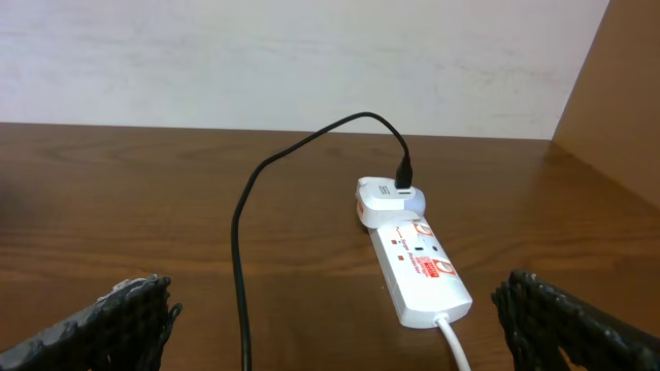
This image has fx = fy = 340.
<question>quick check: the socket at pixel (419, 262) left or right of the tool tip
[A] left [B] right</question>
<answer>[B] right</answer>
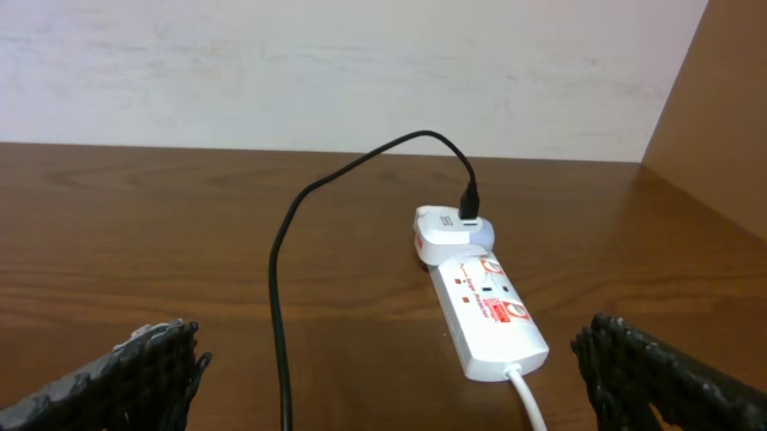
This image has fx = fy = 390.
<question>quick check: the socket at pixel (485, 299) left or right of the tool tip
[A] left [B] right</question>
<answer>[B] right</answer>
